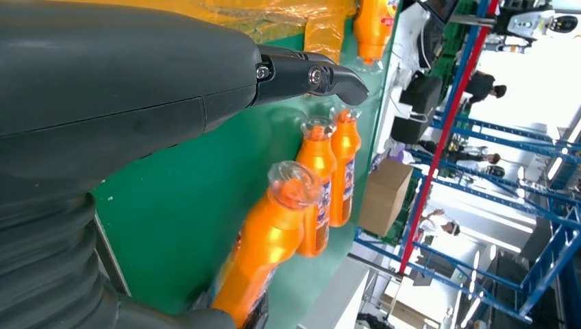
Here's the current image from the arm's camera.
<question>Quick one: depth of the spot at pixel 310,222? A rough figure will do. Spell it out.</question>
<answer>Fifty-five centimetres</answer>
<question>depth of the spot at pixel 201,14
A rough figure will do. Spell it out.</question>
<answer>Twenty-eight centimetres</answer>
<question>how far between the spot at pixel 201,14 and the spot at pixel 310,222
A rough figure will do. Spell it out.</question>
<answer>Thirty-eight centimetres</answer>
